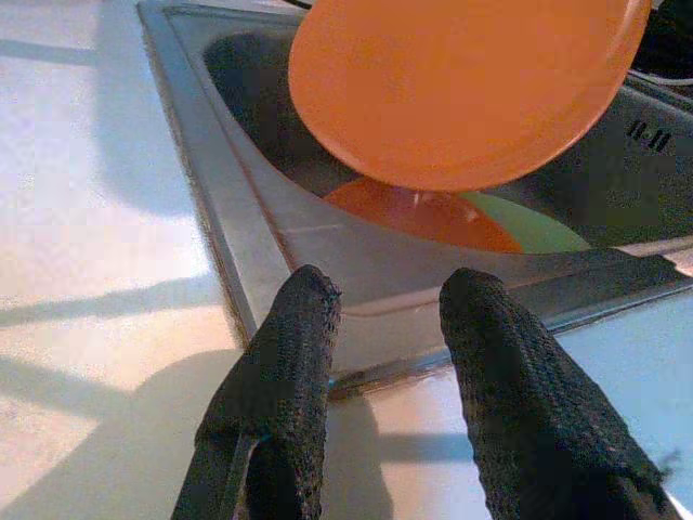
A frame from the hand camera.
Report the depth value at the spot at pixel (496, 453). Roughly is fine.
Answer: Maybe 7 centimeters.
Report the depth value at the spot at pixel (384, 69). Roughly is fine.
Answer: Maybe 29 centimeters.
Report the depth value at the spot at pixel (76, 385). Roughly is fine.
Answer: Maybe 11 centimeters.
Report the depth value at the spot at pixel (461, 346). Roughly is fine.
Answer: Maybe 9 centimeters.
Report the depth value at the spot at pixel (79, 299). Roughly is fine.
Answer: Maybe 13 centimeters.
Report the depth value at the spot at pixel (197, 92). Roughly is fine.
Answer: Maybe 26 centimeters.
